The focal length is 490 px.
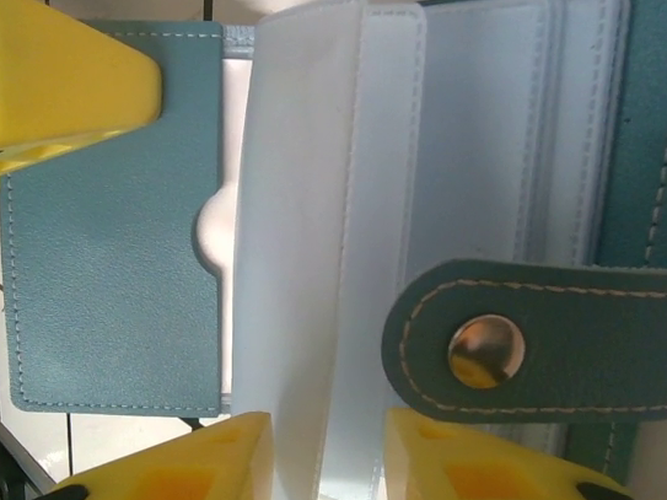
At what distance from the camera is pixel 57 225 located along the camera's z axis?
4.85 inches

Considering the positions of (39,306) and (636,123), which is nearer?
(636,123)

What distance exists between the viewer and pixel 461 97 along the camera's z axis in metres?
0.087

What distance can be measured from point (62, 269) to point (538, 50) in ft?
0.394

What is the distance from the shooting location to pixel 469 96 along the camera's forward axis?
0.086 metres

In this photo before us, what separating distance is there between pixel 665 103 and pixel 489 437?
5.7cm

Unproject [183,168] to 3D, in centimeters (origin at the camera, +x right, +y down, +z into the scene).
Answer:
(-3.8, -2.1, 12.2)

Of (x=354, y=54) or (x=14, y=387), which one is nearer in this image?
(x=354, y=54)

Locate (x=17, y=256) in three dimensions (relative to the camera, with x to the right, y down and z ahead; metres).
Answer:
(-0.084, 0.002, 0.125)

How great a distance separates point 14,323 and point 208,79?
84 mm

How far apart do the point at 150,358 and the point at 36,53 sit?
0.078 m

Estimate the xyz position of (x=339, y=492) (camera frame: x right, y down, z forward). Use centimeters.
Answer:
(0.1, 5.6, 11.1)

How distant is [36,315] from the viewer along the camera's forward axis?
0.127 metres

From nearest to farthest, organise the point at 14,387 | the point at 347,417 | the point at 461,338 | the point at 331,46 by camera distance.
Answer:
1. the point at 461,338
2. the point at 331,46
3. the point at 347,417
4. the point at 14,387

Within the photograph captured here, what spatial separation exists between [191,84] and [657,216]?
10.4 centimetres

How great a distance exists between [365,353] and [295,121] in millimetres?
49

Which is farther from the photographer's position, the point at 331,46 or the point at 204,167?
the point at 204,167

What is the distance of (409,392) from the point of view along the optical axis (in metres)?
0.065

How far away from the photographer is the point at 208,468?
0.068 meters

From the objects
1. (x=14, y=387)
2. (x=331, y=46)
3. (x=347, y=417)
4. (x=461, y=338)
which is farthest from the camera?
(x=14, y=387)

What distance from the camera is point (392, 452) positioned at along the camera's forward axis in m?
0.084

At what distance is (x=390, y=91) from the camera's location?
0.091 m

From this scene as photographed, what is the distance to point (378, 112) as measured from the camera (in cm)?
9.2
